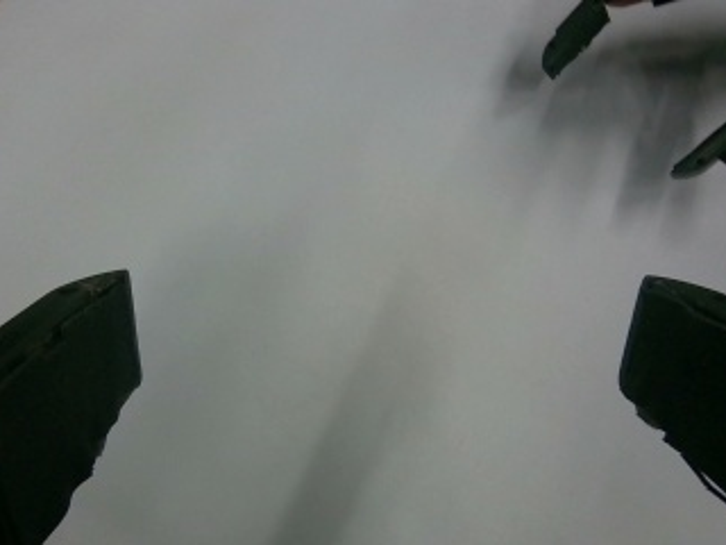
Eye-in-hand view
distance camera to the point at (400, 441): 0.207 m
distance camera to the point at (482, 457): 0.207 m
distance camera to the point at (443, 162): 0.275 m
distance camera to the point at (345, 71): 0.300 m
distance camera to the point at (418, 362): 0.223 m
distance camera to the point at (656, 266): 0.259 m
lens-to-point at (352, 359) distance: 0.220 m
